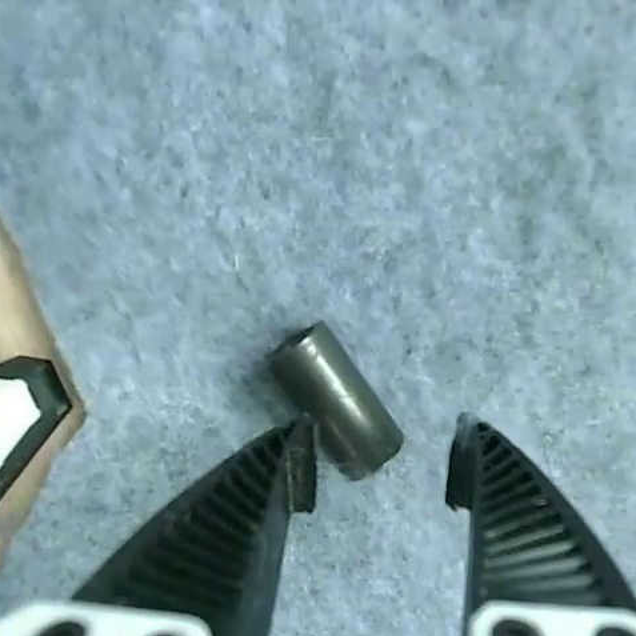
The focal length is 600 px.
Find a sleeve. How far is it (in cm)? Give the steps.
Position in the image: (338, 402)
Opposite edges: (289, 336), (382, 466)
Apparent size = √((382 - 289)² + (466 - 336)²) = 160 px
Physical size ≈ 3.6 cm
Depth = focal length × physical size / apparent size = 600 × 3.6 / 160 = 13.5 cm
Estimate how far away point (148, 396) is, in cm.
14.8
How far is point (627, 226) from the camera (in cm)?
14.4
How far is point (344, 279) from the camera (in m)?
0.145
